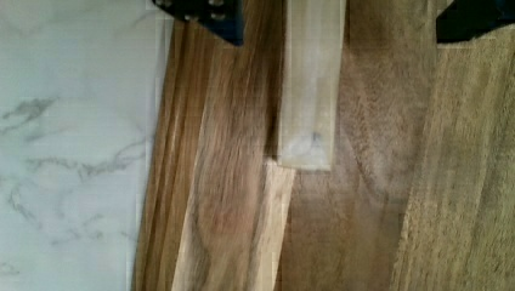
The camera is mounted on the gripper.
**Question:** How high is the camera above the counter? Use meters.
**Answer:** Roughly 0.244 metres.

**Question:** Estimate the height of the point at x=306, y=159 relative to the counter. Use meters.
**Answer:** Roughly 0.043 metres.

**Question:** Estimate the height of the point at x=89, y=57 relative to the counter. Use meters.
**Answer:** Roughly 0.000 metres.

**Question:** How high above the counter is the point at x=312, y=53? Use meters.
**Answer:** Roughly 0.045 metres.

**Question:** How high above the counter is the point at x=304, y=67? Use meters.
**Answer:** Roughly 0.045 metres.

